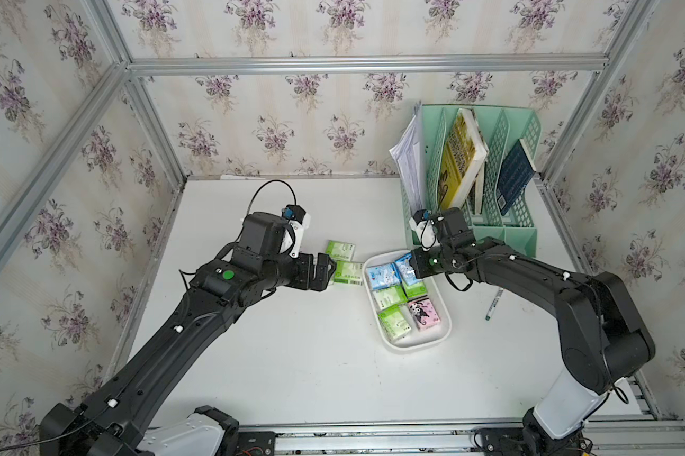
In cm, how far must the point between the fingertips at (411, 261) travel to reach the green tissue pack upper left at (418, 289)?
6.9
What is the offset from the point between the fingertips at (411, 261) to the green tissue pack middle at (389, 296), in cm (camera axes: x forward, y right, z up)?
-1.6, -5.3, -8.2
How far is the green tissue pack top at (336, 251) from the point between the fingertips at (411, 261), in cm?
20.1
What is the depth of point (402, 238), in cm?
109.1
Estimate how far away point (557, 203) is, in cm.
122.9
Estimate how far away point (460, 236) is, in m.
0.74
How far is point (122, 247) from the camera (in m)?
0.98
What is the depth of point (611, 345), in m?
0.48
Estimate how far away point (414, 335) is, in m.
0.90
